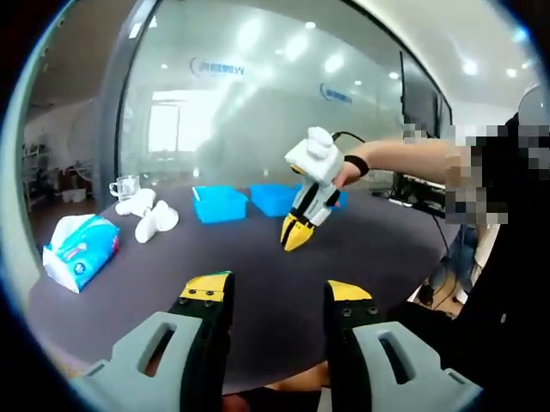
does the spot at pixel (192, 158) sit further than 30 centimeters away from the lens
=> yes
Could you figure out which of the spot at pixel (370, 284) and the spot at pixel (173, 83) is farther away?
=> spot at pixel (173, 83)
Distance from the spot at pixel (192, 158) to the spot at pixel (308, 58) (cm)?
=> 76.4
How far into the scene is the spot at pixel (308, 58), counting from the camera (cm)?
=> 74.1
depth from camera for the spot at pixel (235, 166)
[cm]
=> 75.2
